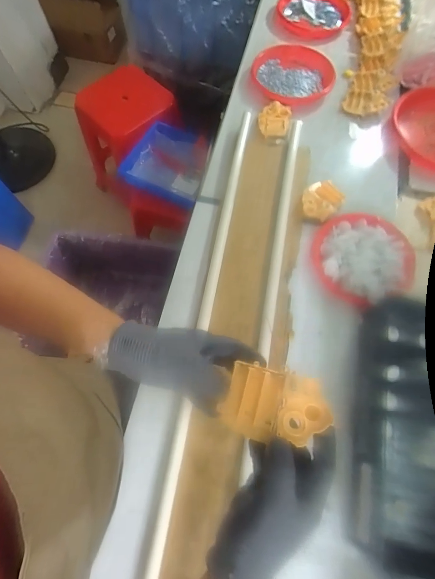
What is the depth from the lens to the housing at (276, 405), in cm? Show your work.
Opposite edges: (225, 398), (333, 423)
Physical size parallel to the image plane ≈ 10.8 cm
Apparent size = √((333 − 225)² + (423 − 398)²) = 111 px
Focal length ≈ 310 px
Distance = focal length × physical size / apparent size = 310 × 10.8 / 111 = 30.2 cm
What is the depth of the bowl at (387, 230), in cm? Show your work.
Opposite edges: (310, 259), (415, 259)
Physical size parallel to the image plane ≈ 19.1 cm
Apparent size = 415 − 310 = 105 px
Distance = focal length × physical size / apparent size = 310 × 19.1 / 105 = 56.4 cm
